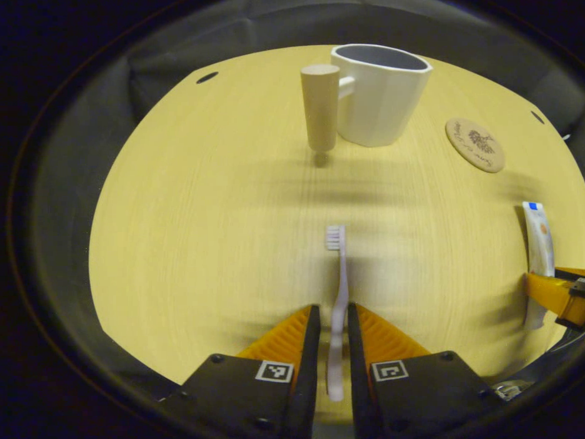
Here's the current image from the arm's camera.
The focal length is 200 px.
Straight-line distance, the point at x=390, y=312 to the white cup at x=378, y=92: 19.7 cm.
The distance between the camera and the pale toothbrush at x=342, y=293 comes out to 13.5 cm.
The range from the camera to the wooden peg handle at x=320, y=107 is 9.9 cm.
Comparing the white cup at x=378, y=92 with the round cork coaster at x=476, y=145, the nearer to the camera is the white cup.
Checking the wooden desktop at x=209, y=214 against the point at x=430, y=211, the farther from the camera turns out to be the wooden desktop at x=209, y=214.
